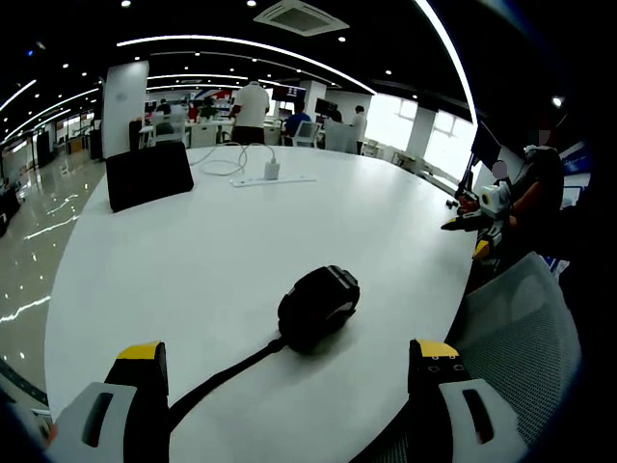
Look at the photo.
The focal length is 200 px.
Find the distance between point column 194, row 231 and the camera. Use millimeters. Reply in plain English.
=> About 337 mm from the camera.
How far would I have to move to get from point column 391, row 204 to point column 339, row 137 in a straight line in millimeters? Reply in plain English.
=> approx 1248 mm
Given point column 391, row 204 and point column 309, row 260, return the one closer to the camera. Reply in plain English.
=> Looks like point column 309, row 260.
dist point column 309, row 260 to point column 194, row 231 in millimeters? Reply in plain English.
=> About 212 mm apart.
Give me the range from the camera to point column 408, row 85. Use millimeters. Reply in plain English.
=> Somewhere near 3232 mm.
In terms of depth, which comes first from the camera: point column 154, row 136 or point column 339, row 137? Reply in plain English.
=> Closer: point column 339, row 137
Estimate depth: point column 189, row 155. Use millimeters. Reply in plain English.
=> It's roughly 737 mm from the lens.
